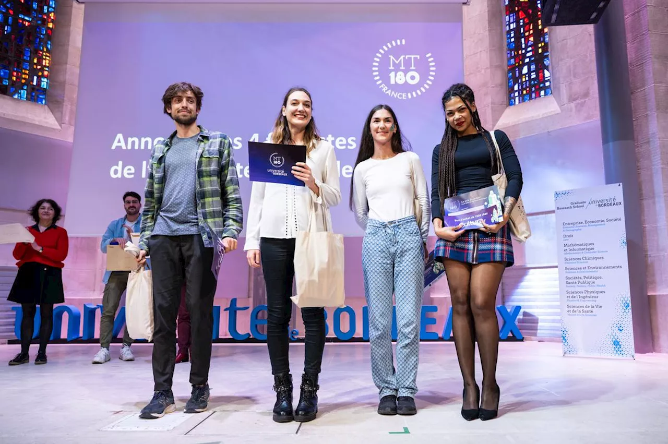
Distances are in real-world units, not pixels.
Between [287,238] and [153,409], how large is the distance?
97 cm

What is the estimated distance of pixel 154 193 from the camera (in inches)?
95.9

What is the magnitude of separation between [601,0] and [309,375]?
5.10 m

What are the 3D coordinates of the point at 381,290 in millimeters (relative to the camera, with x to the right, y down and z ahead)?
(238, 341, 2426)

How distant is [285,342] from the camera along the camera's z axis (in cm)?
227

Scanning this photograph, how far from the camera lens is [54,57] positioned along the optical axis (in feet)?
25.4

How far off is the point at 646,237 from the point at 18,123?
837 centimetres

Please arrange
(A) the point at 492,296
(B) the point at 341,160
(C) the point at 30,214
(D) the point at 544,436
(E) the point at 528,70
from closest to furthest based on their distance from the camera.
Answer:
1. (D) the point at 544,436
2. (A) the point at 492,296
3. (C) the point at 30,214
4. (B) the point at 341,160
5. (E) the point at 528,70

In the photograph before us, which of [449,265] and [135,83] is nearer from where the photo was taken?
[449,265]

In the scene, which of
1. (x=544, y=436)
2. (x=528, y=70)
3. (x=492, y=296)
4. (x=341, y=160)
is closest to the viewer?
(x=544, y=436)

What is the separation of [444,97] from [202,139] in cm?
124

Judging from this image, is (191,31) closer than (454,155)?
No

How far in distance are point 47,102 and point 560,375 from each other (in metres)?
7.91

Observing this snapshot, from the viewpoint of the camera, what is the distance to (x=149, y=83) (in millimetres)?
6234

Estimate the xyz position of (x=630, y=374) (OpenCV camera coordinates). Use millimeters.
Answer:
(2124, 1093, 3492)

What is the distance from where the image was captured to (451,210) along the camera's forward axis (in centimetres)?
233

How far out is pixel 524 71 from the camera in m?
7.68

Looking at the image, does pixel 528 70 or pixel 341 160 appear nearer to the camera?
pixel 341 160

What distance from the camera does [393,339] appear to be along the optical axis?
6.29m

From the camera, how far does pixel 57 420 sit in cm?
213

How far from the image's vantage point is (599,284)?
472 cm

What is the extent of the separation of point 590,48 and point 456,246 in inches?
240

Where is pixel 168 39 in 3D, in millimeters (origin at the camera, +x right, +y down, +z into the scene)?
(-2158, -2372, 6344)
